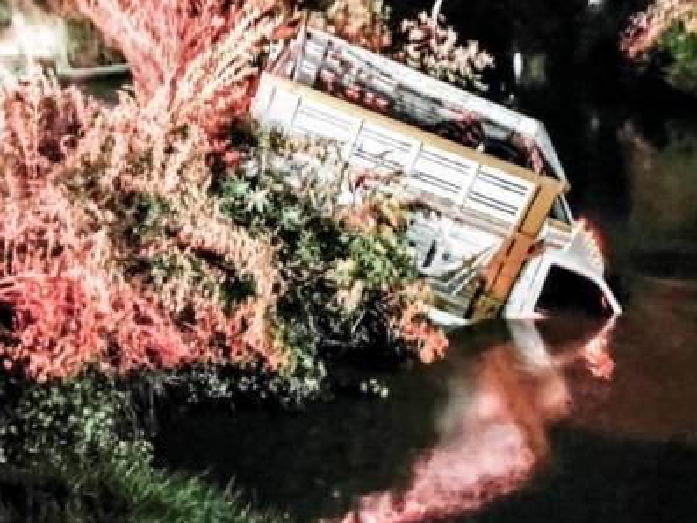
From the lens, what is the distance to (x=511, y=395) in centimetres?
964

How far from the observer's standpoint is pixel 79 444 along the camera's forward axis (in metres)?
7.41

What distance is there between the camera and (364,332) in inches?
395

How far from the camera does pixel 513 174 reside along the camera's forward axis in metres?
9.50

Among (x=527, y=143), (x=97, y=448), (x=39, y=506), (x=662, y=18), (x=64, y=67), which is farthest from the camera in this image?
(x=662, y=18)

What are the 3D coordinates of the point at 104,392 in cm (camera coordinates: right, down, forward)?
(-231, 124, 794)

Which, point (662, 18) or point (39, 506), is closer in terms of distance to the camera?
point (39, 506)

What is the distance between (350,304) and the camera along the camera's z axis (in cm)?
925

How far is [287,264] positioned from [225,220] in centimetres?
92

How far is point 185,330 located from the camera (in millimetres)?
8439

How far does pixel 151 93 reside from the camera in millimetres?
11375

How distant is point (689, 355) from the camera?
35.3 ft

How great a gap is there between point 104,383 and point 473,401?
13.5 ft

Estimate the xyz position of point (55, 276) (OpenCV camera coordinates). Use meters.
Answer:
(-2.70, 0.13, 7.71)

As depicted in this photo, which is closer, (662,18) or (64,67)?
(64,67)

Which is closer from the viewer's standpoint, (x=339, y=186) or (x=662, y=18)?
(x=339, y=186)

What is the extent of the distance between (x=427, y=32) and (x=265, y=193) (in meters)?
6.84

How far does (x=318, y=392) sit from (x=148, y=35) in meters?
5.92

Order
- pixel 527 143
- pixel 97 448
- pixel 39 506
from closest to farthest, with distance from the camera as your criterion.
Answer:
pixel 39 506, pixel 97 448, pixel 527 143

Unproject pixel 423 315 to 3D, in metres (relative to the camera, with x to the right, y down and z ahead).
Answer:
(0.92, 0.65, 9.77)

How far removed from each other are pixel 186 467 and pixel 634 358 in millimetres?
5998

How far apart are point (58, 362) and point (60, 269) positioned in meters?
0.87

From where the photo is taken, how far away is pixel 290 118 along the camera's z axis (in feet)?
32.0
